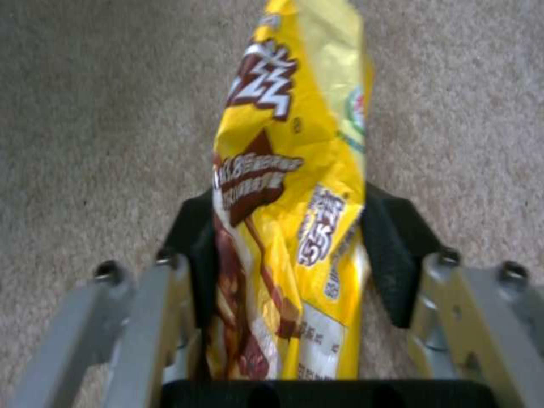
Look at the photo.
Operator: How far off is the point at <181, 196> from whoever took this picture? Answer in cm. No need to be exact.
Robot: The depth of the point at <181, 196> is 14 cm.
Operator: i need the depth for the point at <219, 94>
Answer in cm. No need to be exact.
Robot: In camera coordinates, the point at <219, 94> has a depth of 16 cm.
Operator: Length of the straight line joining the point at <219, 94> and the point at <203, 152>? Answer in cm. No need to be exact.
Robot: The vector from the point at <219, 94> to the point at <203, 152> has a length of 3 cm.
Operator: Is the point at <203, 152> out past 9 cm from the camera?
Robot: yes
